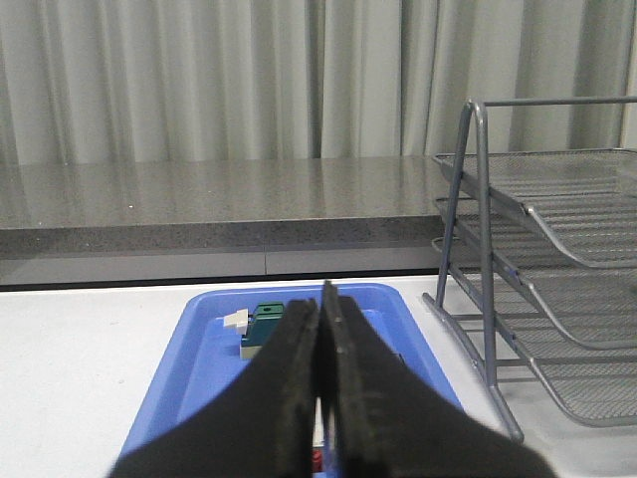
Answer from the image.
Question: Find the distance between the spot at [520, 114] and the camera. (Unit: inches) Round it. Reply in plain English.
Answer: The spot at [520, 114] has a depth from the camera of 53 inches.

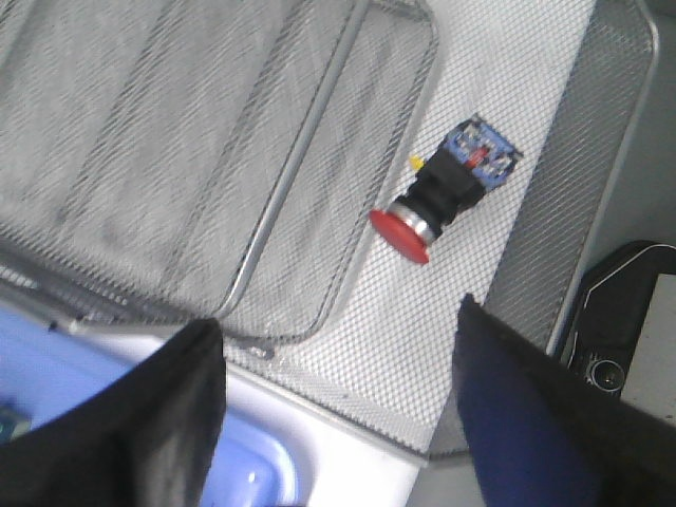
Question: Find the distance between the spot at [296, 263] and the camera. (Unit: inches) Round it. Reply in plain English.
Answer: The spot at [296, 263] has a depth from the camera of 15 inches.

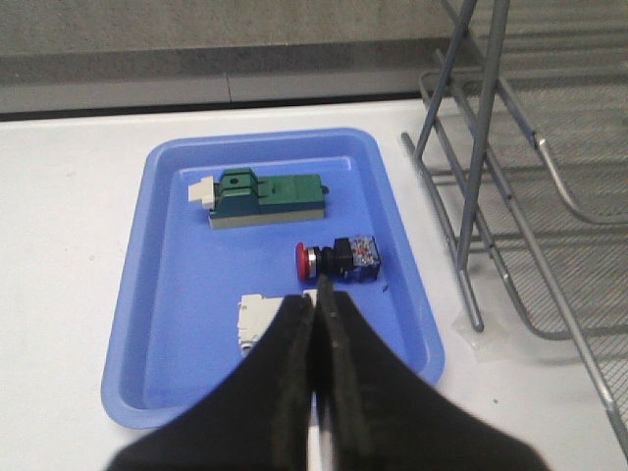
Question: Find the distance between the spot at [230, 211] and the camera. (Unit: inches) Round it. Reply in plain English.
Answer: The spot at [230, 211] has a depth from the camera of 19 inches.

